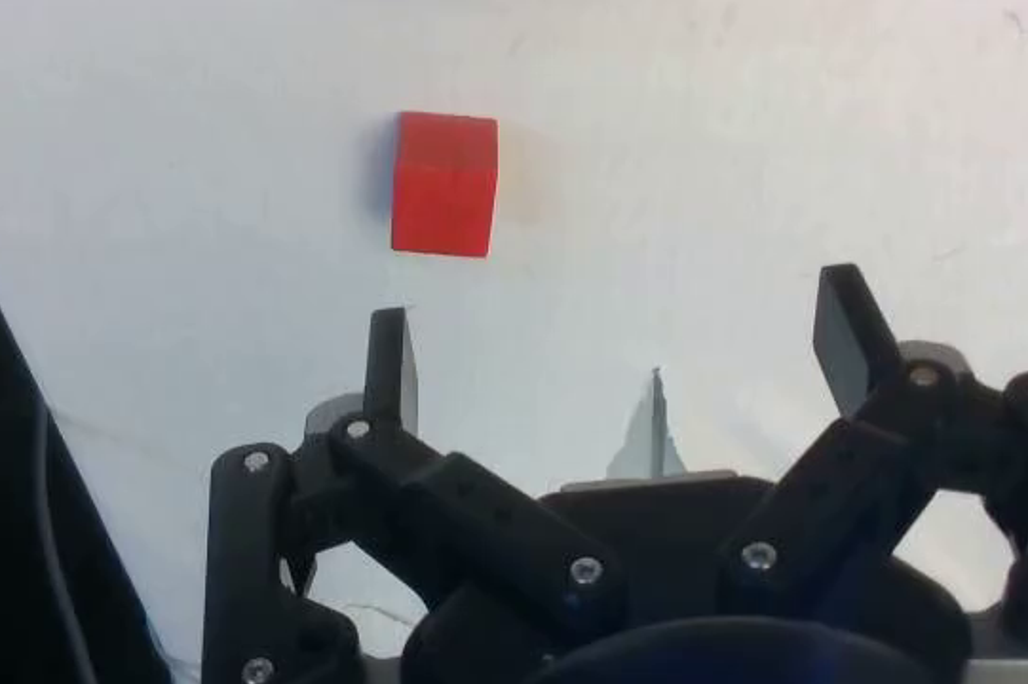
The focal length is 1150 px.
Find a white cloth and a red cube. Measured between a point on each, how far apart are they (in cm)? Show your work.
White cloth: pixel (772, 143), depth ≈ 58.4 cm
Red cube: pixel (441, 183), depth ≈ 54.4 cm
Difference across the image ≈ 16.8 cm
Depth difference = 58.4 − 54.4 = 4.0 cm
Straight-line distance = √(difference across the image² + depth difference²) = √(16.8² + 4.0²) = 17.3 cm
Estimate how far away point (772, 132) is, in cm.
58.0
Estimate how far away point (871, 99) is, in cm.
56.8
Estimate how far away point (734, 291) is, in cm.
65.1
